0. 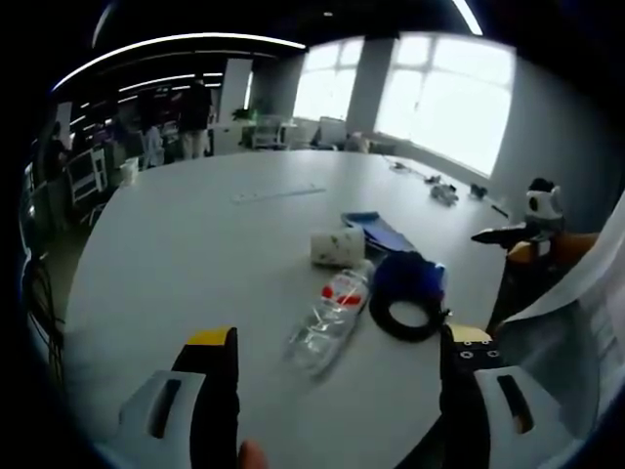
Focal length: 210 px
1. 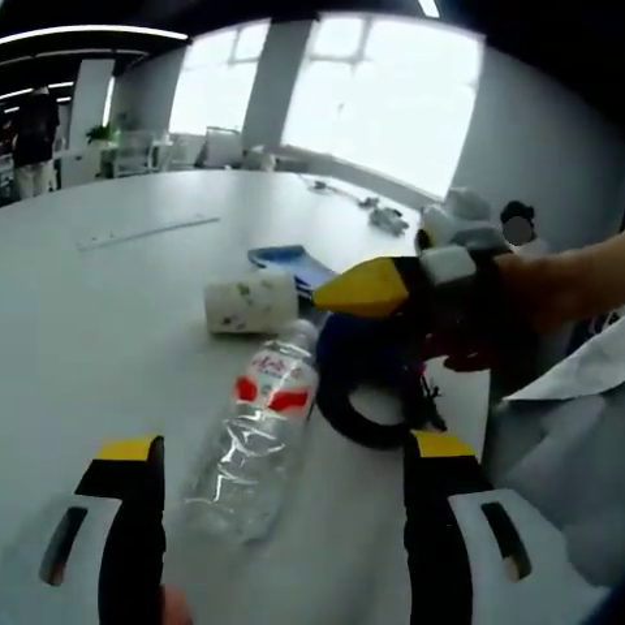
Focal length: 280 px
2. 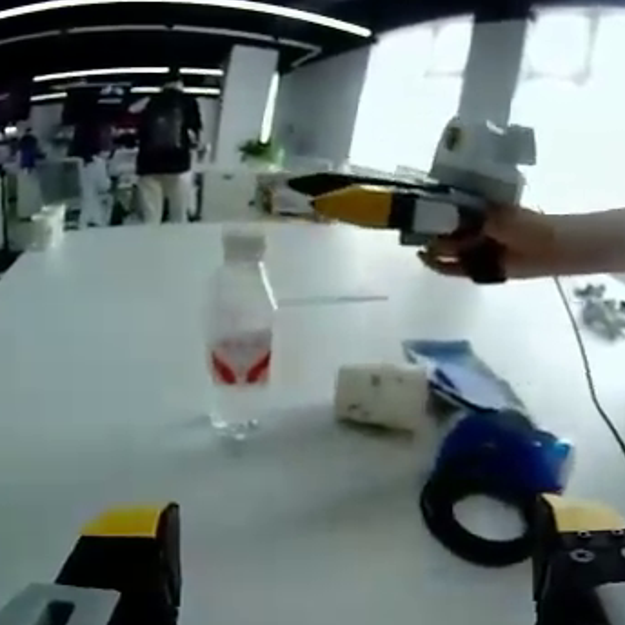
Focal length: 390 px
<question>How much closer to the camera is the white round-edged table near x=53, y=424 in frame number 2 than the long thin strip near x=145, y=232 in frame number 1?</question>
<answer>15.4 cm</answer>
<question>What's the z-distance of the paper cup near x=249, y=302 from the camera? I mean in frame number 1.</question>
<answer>about 24.1 cm</answer>
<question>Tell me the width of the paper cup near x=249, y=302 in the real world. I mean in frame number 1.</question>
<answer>about 5.8 cm</answer>
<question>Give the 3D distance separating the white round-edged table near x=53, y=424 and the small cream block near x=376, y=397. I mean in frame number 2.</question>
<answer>about 31.2 cm</answer>
